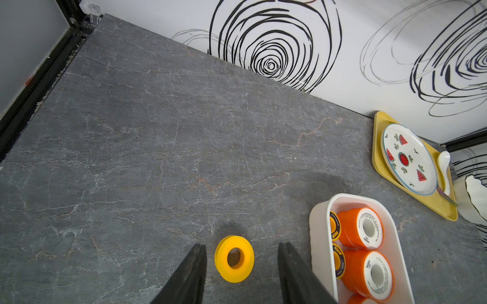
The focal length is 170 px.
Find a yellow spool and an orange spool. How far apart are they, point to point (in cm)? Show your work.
Yellow spool: at (236, 273), depth ≈ 24.8 cm
Orange spool: at (362, 233), depth ≈ 31.6 cm
Offset in the image plane ≈ 23.5 cm
Depth offset = 31.6 - 24.8 = 6.8 cm
Total distance = sqrt(offset in the image plane^2 + depth offset^2) = sqrt(23.5^2 + 6.8^2) = 24.5 cm
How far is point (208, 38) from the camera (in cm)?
40.1
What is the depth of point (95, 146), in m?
0.27
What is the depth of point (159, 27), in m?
0.39
